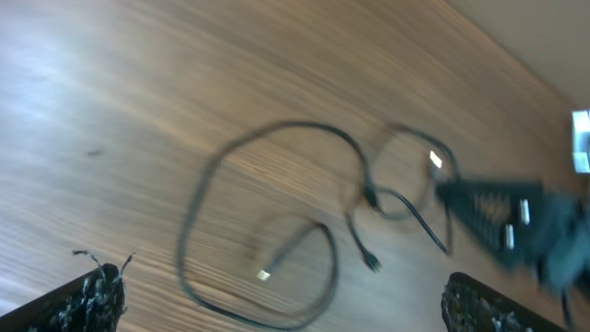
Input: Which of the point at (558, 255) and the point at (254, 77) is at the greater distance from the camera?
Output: point at (254, 77)
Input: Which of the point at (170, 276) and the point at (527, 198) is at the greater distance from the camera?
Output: point at (170, 276)
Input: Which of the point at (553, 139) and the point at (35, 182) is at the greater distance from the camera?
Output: point at (553, 139)
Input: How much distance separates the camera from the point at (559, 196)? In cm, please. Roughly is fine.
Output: 25
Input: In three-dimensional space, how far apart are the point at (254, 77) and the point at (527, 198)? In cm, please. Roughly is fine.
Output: 31
